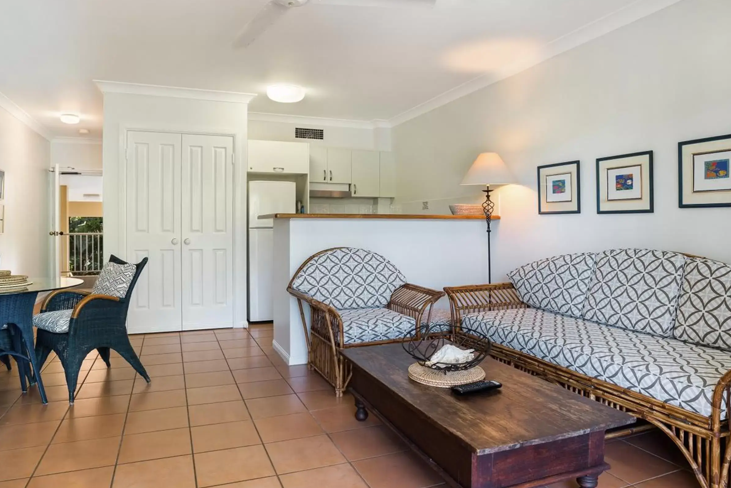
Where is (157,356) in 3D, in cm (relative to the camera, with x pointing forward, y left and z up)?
(410, 171, -92)

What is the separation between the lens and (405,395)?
2075 mm

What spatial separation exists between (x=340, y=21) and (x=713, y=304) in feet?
8.85

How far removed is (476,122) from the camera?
4.67 meters

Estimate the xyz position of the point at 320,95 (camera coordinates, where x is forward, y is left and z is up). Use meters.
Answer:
(5.08, 0.46, 1.54)

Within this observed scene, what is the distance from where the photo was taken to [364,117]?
6.15 meters

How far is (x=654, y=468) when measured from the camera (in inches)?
87.8

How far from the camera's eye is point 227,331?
16.7ft

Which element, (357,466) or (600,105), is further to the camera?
(600,105)

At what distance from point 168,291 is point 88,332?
1.93m

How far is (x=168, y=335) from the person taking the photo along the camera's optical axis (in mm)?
4901

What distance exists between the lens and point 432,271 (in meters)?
4.21

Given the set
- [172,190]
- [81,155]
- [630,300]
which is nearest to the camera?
[630,300]

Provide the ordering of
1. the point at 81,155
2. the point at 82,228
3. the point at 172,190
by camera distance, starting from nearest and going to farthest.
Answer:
the point at 172,190 → the point at 81,155 → the point at 82,228

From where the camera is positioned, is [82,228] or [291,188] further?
[82,228]

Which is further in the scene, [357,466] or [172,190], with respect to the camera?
[172,190]

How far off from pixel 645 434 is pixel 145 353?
12.0 feet

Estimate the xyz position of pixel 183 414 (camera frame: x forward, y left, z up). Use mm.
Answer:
(2826, 1027, -966)

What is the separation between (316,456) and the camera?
2.32 metres

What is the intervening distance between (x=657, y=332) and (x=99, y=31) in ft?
13.0

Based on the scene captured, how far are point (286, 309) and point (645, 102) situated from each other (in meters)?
2.83

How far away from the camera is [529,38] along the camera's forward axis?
3618mm

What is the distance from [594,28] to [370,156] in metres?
3.37
